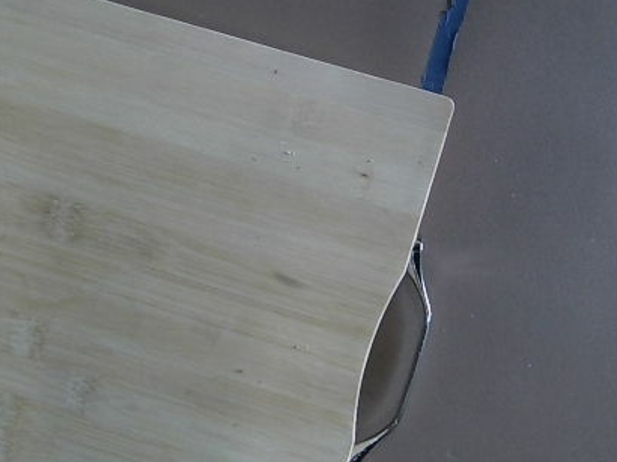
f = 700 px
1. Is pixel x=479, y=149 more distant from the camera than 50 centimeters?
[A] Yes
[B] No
B
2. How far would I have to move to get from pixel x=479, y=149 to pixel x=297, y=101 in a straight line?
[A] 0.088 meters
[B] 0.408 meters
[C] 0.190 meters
A
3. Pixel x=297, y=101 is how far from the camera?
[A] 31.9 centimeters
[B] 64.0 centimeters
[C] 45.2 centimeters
A
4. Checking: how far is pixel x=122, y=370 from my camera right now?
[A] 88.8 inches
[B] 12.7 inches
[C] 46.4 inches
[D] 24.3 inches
B
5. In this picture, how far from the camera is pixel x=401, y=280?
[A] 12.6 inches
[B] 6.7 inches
A
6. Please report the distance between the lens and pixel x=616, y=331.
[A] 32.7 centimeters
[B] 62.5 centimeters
A
